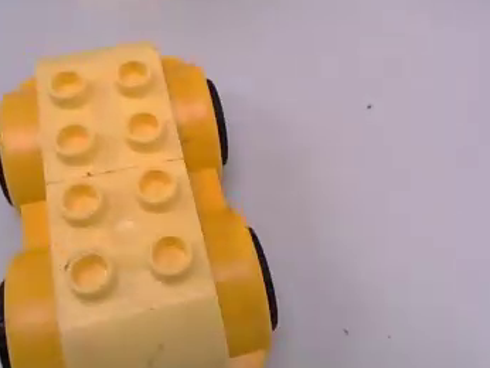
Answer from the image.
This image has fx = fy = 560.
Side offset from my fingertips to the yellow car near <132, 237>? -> left 0.8 inches
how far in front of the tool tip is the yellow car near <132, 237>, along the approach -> around 0.9 inches
